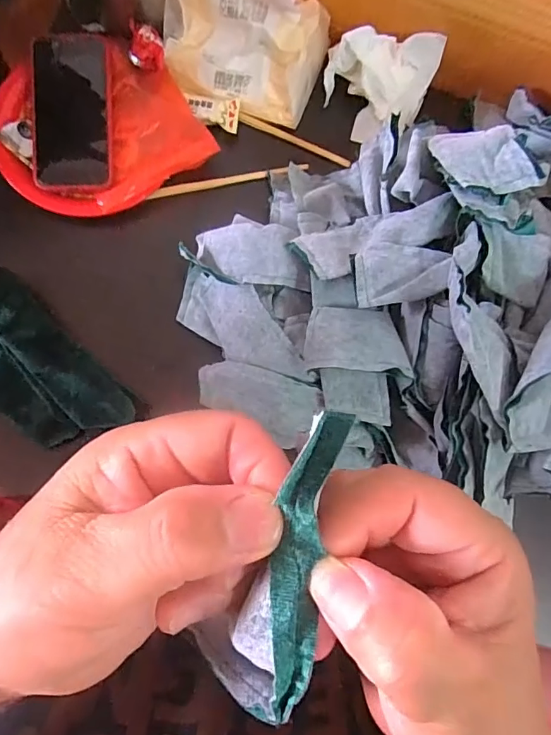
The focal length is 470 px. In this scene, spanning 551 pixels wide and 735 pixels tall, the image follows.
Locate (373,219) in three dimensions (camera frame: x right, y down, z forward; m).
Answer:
(0.079, -0.119, 0.380)

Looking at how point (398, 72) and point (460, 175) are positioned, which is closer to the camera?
point (460, 175)

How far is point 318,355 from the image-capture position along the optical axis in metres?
0.35

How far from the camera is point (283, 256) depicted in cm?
37.7

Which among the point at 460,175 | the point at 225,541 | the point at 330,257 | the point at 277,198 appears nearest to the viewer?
the point at 225,541

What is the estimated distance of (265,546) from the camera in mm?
128

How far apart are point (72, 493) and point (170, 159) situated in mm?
369

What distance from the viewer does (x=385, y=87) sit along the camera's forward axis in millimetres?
451

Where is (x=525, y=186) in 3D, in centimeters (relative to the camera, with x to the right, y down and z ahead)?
(16.3, -11.8, 30.8)

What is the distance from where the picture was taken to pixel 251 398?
1.276 ft

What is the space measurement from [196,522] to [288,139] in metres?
0.44

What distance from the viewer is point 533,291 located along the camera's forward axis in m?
0.35

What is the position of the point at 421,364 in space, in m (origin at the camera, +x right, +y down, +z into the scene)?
(0.111, -0.003, 0.359)

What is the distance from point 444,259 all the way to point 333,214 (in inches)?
5.29

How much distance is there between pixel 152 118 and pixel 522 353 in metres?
0.37

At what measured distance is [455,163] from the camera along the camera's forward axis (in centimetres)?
32.3

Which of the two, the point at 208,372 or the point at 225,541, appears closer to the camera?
the point at 225,541

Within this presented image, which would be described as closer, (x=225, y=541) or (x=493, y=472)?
(x=225, y=541)

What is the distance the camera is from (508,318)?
0.35 metres

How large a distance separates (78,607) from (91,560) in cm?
1.2

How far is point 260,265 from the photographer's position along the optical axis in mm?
377

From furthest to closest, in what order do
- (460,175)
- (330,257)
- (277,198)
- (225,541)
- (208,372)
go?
(277,198), (208,372), (330,257), (460,175), (225,541)

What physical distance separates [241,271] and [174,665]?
0.28 m
